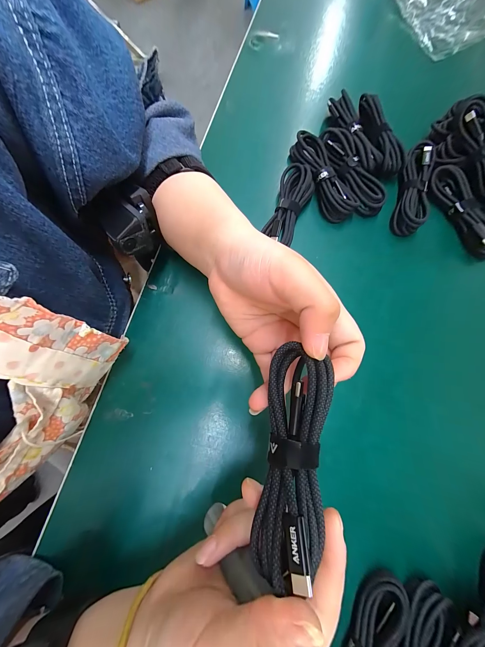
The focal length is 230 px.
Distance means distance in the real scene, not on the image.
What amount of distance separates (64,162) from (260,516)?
224 mm

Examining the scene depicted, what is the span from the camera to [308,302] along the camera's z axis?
11.0 cm

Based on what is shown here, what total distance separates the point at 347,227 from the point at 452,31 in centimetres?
37.5

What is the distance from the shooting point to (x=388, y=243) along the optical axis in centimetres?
27.8

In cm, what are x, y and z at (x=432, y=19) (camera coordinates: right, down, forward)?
(28.6, -45.6, 34.5)

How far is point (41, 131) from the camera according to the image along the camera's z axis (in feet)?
0.404

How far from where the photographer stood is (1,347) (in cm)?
12.5

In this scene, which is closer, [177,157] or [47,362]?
[47,362]

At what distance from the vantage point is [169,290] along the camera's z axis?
244mm

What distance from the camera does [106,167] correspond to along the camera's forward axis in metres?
0.151

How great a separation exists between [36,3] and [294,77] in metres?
0.327

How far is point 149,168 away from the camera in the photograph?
0.193m

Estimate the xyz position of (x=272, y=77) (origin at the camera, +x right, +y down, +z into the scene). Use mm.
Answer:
(42, -338, 317)

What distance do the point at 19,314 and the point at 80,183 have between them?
92 millimetres

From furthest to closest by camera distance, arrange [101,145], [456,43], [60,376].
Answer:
[456,43]
[60,376]
[101,145]

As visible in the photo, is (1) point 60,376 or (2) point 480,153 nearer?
(1) point 60,376

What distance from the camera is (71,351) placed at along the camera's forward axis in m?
0.163

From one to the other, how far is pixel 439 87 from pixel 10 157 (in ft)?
1.972

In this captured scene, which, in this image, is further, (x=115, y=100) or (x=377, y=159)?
(x=377, y=159)

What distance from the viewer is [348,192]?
0.256 meters

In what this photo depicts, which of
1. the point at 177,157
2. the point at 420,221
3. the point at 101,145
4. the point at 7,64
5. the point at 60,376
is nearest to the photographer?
the point at 7,64

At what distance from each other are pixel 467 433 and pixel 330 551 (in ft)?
0.728

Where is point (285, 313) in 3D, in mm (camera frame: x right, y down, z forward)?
(29, -7, 159)
